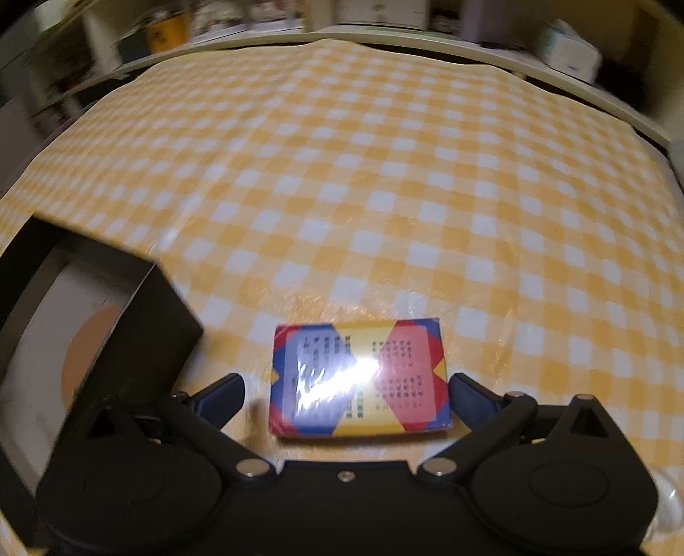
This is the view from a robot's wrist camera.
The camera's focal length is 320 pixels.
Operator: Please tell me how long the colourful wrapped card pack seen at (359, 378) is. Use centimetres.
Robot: 7.5 centimetres
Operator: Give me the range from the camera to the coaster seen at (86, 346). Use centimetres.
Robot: 16.4 centimetres
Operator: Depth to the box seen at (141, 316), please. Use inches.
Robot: 5.0 inches
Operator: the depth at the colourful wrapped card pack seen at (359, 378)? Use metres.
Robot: 0.128 metres
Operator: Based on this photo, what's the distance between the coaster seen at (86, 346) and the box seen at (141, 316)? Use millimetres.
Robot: 97 millimetres
